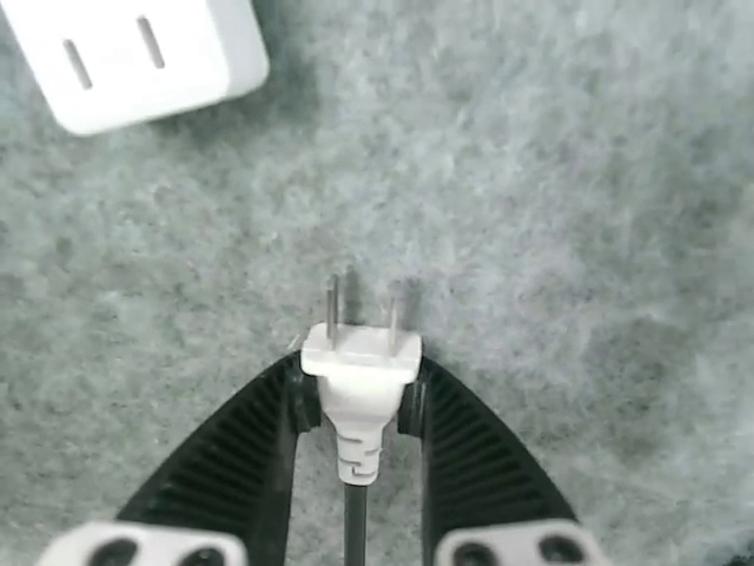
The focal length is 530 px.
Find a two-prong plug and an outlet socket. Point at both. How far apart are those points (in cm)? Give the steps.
Two-prong plug: at (359, 354), depth: about 10.9 cm
Outlet socket: at (136, 53), depth: about 7.3 cm
Gap in the image plane: about 5.4 cm
Depth gap = 10.9 - 7.3 = 3.6 cm
Distance = sqrt(gap in the image plane^2 + depth gap^2) = sqrt(5.4^2 + 3.6^2) = 6.5 cm
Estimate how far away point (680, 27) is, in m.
0.088
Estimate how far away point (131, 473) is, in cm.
13.7
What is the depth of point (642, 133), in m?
0.095
